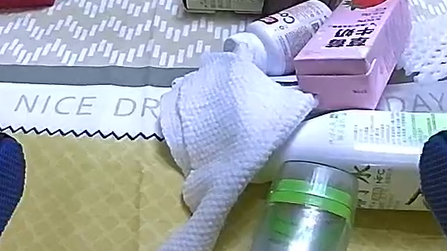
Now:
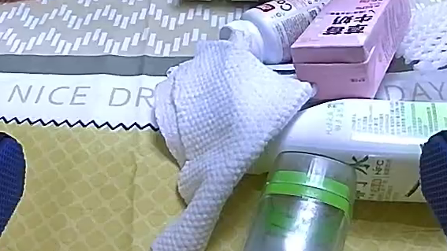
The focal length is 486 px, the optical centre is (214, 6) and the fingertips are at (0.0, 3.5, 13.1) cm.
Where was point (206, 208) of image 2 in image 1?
[212, 215]
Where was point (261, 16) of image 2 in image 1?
[264, 28]
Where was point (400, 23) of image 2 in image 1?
[400, 35]
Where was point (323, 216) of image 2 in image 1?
[325, 224]
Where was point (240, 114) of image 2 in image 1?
[245, 124]
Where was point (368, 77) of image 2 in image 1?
[370, 89]
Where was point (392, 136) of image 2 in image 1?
[393, 146]
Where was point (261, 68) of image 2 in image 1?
[264, 80]
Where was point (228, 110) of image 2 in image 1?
[232, 120]
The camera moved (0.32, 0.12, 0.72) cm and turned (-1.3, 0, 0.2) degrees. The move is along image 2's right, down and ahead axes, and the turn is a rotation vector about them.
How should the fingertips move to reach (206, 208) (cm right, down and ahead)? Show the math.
In image 1: (212, 215)
Lens distortion: too large to triangulate
Depth by eye ≈ 23.4 cm
Right of the camera ≈ -0.4 cm
Down from the camera ≈ 10.4 cm
Offset = (right, down, depth) - fingertips = (-0.4, 10.4, 23.4) - (0.0, 3.5, 13.1) = (-0.4, 6.9, 10.3) cm
Between the fingers? no
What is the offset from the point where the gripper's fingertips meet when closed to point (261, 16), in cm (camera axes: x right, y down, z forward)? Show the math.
In image 1: (264, 28)
Lens distortion: small
Corrected for the turn = (264, 28) rotated by (1.3, 0, -0.2) degrees = (264, 17)
Parallax in x = 264 - 261 = 3 px, too small to triangulate
Depth by eye ≈ 33.9 cm
Right of the camera = (x - centre x) * depth / focal length = (261 - 214) * 33.9 / 486 = 3.3 cm
Down from the camera = (y - centre y) * depth / focal length = (16 - 6) * 33.9 / 486 = 0.7 cm
Offset = (right, down, depth) - fingertips = (3.3, 0.7, 33.9) - (0.0, 3.5, 13.1) = (3.3, -2.8, 20.8) cm
Between the fingers? no
